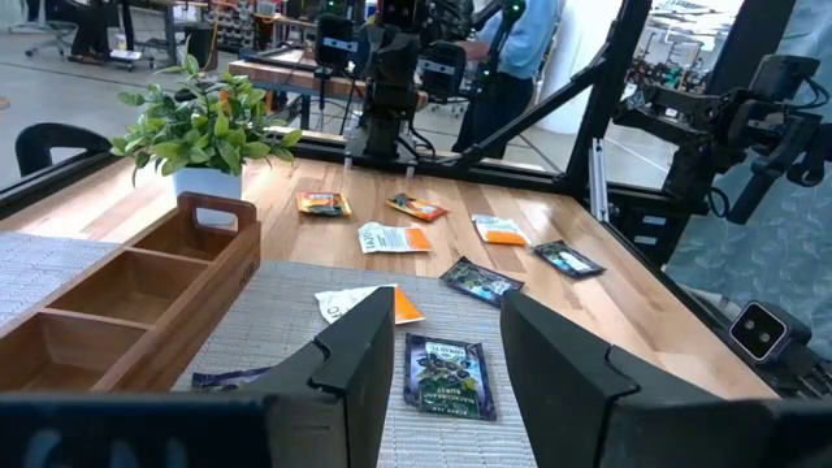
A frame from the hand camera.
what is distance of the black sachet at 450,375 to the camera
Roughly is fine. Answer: 32 centimeters.
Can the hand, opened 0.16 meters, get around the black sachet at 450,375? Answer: Yes.
